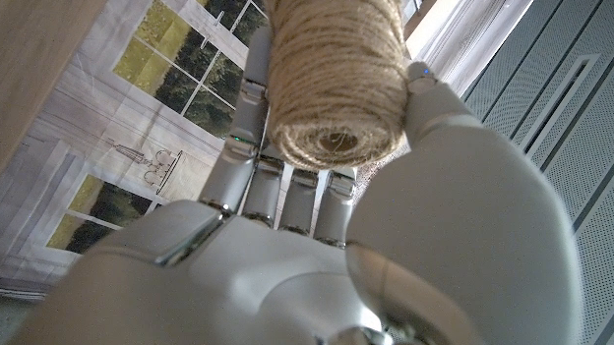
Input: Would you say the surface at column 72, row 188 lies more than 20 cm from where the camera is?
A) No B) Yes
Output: B)
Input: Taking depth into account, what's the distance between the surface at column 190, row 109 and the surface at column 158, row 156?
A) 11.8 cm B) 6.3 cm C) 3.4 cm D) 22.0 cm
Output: A)
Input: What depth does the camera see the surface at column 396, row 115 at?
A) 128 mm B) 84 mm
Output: B)
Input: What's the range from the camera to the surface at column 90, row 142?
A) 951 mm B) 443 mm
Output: B)
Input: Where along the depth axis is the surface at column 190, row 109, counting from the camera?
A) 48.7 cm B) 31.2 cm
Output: A)
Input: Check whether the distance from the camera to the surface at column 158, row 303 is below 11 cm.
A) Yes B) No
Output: A)
